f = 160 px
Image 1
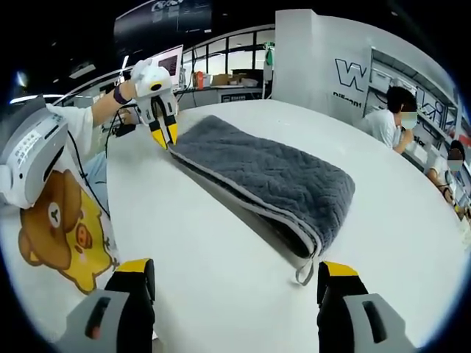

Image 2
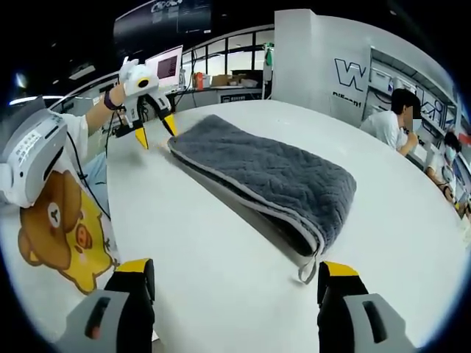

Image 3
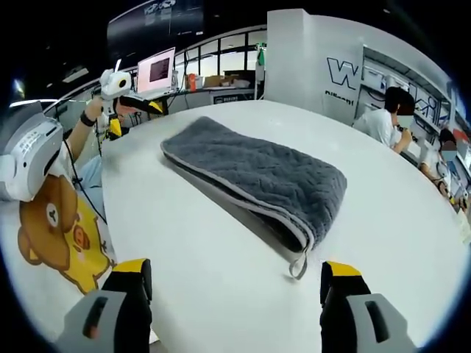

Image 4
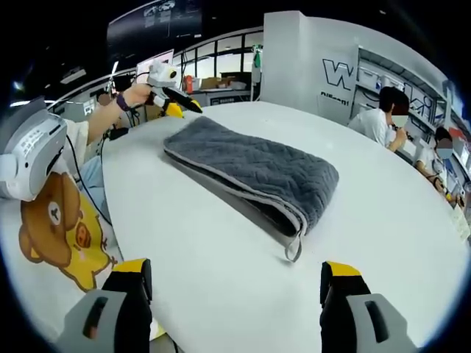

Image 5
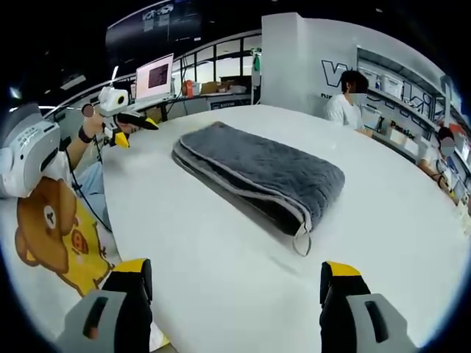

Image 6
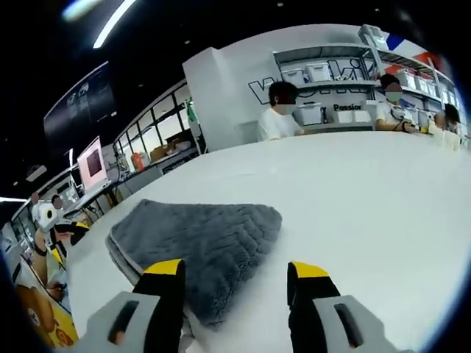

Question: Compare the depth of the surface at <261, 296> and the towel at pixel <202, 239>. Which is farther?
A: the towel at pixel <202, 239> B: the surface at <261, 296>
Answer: A

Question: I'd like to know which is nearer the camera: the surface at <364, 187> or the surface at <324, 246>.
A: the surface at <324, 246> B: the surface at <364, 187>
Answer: A

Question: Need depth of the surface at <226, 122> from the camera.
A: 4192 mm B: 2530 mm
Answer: B

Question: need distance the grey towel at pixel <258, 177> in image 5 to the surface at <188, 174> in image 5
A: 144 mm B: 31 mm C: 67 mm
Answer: A

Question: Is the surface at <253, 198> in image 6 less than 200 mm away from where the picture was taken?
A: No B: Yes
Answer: A

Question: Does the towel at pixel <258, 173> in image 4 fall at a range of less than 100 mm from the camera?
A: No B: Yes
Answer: A

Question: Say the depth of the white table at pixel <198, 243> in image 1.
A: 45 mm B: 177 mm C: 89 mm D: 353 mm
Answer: B

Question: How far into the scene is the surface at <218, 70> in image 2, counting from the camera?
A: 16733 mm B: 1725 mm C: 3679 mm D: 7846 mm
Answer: C

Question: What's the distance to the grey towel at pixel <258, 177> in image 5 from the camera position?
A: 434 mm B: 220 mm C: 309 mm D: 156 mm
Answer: B

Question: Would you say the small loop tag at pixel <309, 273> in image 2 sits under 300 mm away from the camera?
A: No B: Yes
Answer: B

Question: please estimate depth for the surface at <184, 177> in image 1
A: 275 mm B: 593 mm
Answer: A

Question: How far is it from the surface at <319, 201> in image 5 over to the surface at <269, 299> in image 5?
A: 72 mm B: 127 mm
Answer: B

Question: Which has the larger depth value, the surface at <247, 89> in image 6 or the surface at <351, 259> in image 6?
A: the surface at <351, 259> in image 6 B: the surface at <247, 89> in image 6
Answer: B

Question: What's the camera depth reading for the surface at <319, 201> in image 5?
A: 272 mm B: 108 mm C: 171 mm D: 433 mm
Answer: C

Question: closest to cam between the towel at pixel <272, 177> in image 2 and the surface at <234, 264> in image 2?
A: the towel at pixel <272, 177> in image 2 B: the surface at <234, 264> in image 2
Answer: B

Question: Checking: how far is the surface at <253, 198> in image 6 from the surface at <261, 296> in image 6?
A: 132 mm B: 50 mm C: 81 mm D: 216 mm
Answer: D

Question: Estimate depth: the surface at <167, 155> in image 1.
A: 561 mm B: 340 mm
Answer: B

